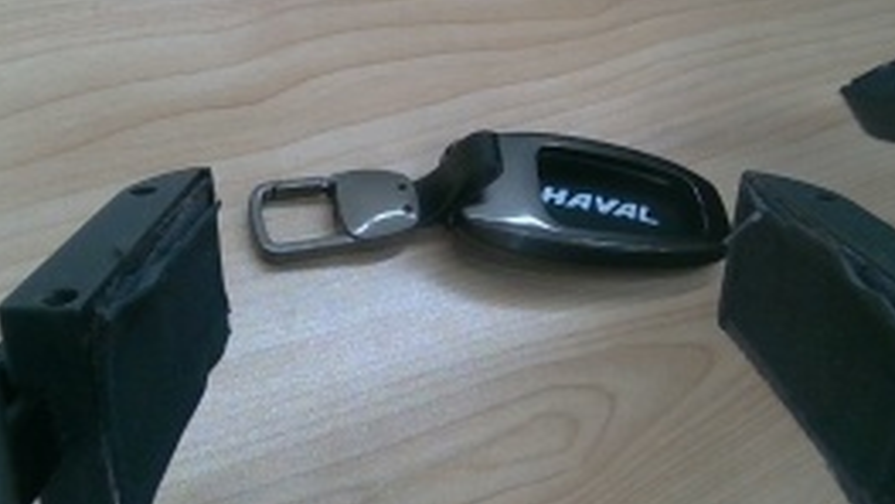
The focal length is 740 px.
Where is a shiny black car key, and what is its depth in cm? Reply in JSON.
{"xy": [546, 195], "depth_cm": 20.3}
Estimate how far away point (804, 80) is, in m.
0.285
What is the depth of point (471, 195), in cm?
18.9
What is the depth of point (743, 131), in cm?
25.8
